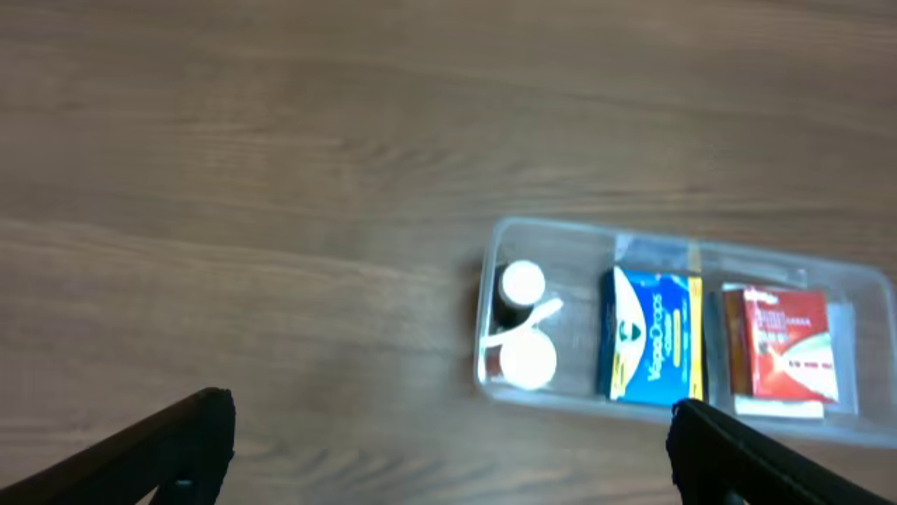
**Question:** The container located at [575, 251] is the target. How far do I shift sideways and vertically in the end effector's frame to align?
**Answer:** Right by 4.2 inches / down by 3.8 inches

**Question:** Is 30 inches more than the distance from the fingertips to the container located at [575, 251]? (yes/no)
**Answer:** Yes

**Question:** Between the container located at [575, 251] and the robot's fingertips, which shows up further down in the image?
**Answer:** The robot's fingertips

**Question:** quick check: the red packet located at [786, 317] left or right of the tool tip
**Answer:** right

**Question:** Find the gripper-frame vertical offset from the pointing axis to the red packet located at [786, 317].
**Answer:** Down by 5.2 inches

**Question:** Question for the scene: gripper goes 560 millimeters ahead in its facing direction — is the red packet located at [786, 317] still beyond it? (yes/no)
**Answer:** No

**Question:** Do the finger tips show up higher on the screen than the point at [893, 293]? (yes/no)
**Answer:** No

